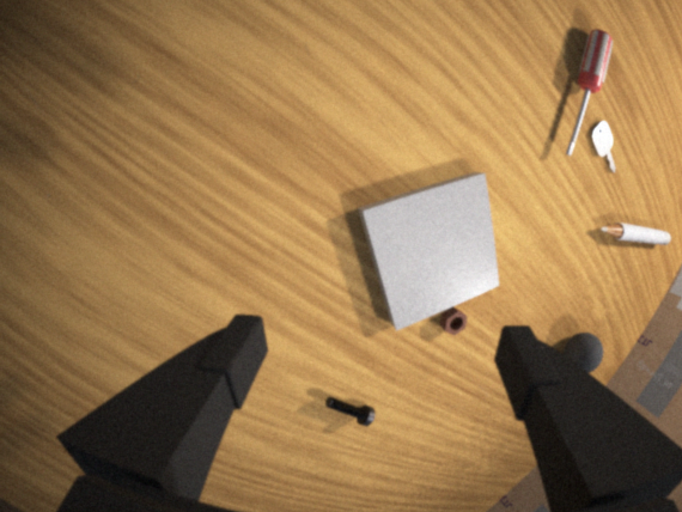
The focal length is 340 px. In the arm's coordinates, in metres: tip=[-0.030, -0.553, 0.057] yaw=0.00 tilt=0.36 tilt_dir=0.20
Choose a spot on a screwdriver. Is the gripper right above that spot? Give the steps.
Screwdriver: pixel (591, 73)
Where the gripper would land: (325, 252)
Offset right in the image ≈ 0.181 m
Offset up in the image ≈ 0.131 m
Image right, in the arm's axes = (cos(yaw), sin(yaw)) = (cos(0.00), sin(0.00)) = (1.000, 0.000)
Image up, in the arm's axes = (-sin(yaw), cos(yaw)) = (0.000, 1.000)
Move = offset right * image right + offset up * image up = 0.181 * (1.000, 0.000) + 0.131 * (0.000, 1.000) = (0.181, 0.131) m
Target = tip + move = (-0.030, -0.553) + (0.181, 0.131) = (0.151, -0.422) m
Distance to move = sqrt(0.181^2 + 0.131^2) = 0.223 m
Lined up (within 0.02 m)? 0.223 >= 0.02, so no
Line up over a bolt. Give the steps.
Bolt: pixel (361, 413)
Where the gripper would land: (325, 252)
Offset right in the image ≈ 0.019 m
Offset up in the image ≈ -0.114 m
Image right, in the arm's axes = (cos(yaw), sin(yaw)) = (cos(0.00), sin(0.00)) = (1.000, 0.000)
Image up, in the arm's axes = (-sin(yaw), cos(yaw)) = (0.000, 1.000)
Move = offset right * image right + offset up * image up = 0.019 * (1.000, 0.000) + (-0.114) * (0.000, 1.000) = (0.019, -0.114) m
Target = tip + move = (-0.030, -0.553) + (0.019, -0.114) = (-0.011, -0.667) m
Distance to move = sqrt(0.019^2 + (-0.114)^2) = 0.116 m
Already lined up (within 0.02 m)? 0.116 >= 0.02, so no
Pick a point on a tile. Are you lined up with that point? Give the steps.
Tile: pixel (432, 247)
Where the gripper would land: (325, 252)
Offset right in the image ≈ 0.060 m
Offset up in the image ≈ 0.002 m
Image right, in the arm's axes = (cos(yaw), sin(yaw)) = (cos(0.00), sin(0.00)) = (1.000, 0.000)
Image up, in the arm's axes = (-sin(yaw), cos(yaw)) = (0.000, 1.000)
Move = offset right * image right + offset up * image up = 0.060 * (1.000, 0.000) + 0.002 * (0.000, 1.000) = (0.060, 0.002) m
Target = tip + move = (-0.030, -0.553) + (0.060, 0.002) = (0.030, -0.551) m
Distance to move = sqrt(0.060^2 + 0.002^2) = 0.060 m
Lined up (within 0.02 m)? 0.060 >= 0.02, so no
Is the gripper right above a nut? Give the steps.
Nut: pixel (457, 322)
Where the gripper would land: (325, 252)
Offset right in the image ≈ 0.089 m
Offset up in the image ≈ -0.056 m
Image right, in the arm's axes = (cos(yaw), sin(yaw)) = (cos(0.00), sin(0.00)) = (1.000, 0.000)
Image up, in the arm's axes = (-sin(yaw), cos(yaw)) = (0.000, 1.000)
Move = offset right * image right + offset up * image up = 0.089 * (1.000, 0.000) + (-0.056) * (0.000, 1.000) = (0.089, -0.056) m
Target = tip + move = (-0.030, -0.553) + (0.089, -0.056) = (0.059, -0.609) m
Distance to move = sqrt(0.089^2 + (-0.056)^2) = 0.105 m
Lined up (within 0.02 m)? 0.105 >= 0.02, so no
